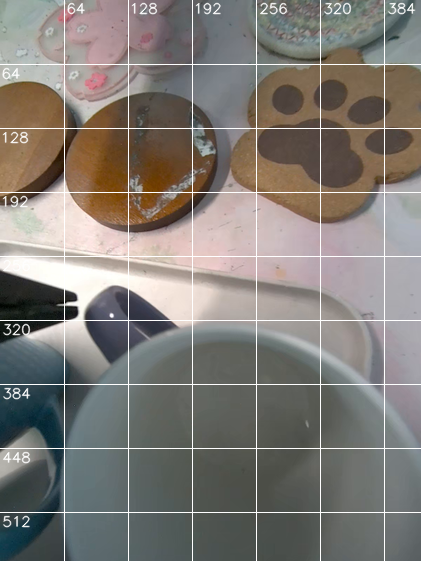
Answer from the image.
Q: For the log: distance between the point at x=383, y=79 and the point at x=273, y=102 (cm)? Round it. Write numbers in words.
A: seven centimetres
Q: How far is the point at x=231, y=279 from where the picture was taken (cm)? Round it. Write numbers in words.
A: sixteen centimetres
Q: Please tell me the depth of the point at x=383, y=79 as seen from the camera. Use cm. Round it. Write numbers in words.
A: eighteen centimetres
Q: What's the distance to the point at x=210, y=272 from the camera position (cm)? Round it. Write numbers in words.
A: sixteen centimetres
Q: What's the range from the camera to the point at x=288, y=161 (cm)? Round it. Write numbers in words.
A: seventeen centimetres
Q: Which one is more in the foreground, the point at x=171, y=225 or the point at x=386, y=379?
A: the point at x=386, y=379
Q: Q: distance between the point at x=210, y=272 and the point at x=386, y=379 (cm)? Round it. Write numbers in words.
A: twelve centimetres
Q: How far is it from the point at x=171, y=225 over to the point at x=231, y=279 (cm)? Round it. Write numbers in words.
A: six centimetres
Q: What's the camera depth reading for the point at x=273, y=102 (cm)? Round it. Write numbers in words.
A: nineteen centimetres
